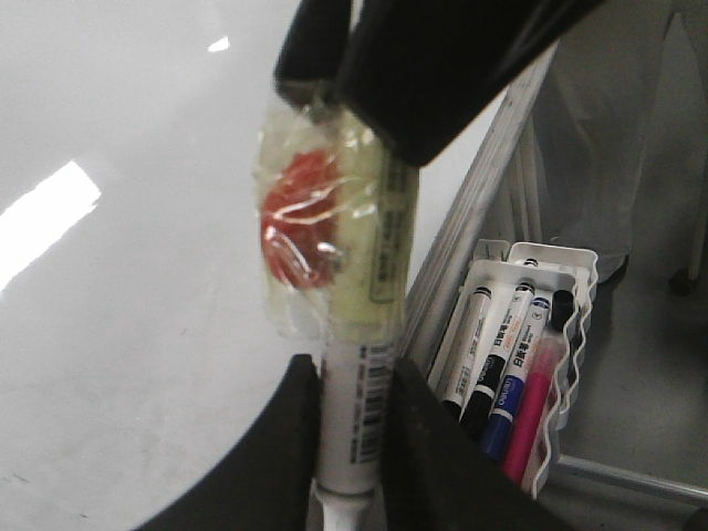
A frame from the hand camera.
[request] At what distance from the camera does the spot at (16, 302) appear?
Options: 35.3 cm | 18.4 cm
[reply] 18.4 cm
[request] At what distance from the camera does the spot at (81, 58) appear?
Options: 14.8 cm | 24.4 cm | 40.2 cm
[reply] 24.4 cm
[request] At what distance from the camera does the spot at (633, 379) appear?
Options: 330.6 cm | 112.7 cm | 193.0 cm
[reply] 112.7 cm
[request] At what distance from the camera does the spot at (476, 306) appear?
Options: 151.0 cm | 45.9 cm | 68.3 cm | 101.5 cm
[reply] 45.9 cm
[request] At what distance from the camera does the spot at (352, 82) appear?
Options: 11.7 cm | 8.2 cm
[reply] 8.2 cm
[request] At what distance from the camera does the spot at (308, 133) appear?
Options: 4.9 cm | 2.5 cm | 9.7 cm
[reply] 9.7 cm
